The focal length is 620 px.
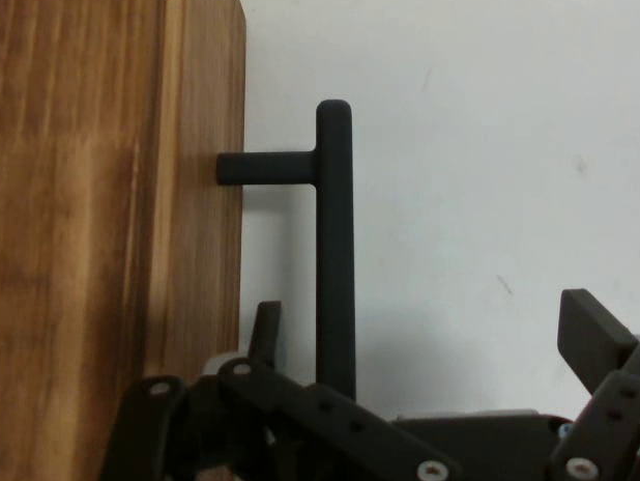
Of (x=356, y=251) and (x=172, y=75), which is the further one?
(x=356, y=251)

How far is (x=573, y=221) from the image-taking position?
0.258 m

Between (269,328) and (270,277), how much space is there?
105mm

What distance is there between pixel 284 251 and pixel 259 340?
0.115 m

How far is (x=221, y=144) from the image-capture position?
22.8 cm

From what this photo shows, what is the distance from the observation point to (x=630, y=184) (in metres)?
0.260

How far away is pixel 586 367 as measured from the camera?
164 mm

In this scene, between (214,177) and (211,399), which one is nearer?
(211,399)

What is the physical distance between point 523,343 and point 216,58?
0.158m

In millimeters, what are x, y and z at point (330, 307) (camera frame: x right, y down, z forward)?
(4, 22, 205)

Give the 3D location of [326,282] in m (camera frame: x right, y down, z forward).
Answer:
(0.002, 0.014, 0.207)

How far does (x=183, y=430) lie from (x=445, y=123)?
0.192m

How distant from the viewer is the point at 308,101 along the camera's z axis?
28.2 cm

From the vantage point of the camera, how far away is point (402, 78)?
28.1 cm

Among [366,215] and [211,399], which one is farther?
[366,215]

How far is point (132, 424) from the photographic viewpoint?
115 mm

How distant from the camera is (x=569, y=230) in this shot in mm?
257

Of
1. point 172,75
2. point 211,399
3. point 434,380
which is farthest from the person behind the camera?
point 434,380

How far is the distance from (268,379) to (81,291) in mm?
58

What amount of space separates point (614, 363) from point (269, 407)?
8.4cm

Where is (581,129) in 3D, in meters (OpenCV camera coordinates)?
(0.111, -0.047, 0.268)

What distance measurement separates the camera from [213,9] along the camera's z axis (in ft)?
0.729

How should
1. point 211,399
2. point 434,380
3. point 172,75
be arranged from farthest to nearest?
point 434,380
point 172,75
point 211,399
